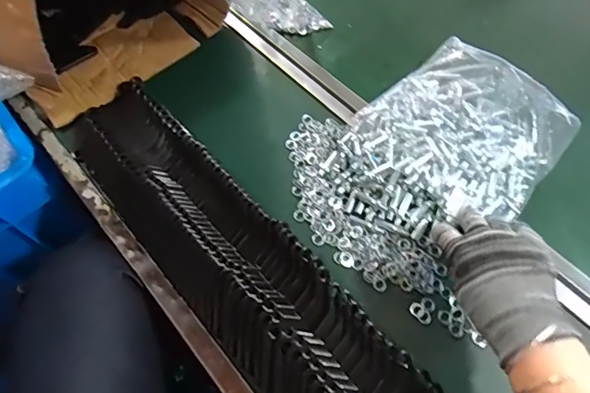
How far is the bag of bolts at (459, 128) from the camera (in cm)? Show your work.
Endpoints: (359, 109), (516, 219)
Physical size ≈ 21.1 cm
Size in the image = √((516 − 359)² + (219 − 109)²) = 192 px
Focal length ≈ 470 px
Depth = focal length × physical size / size in the image = 470 × 21.1 / 192 = 51.7 cm
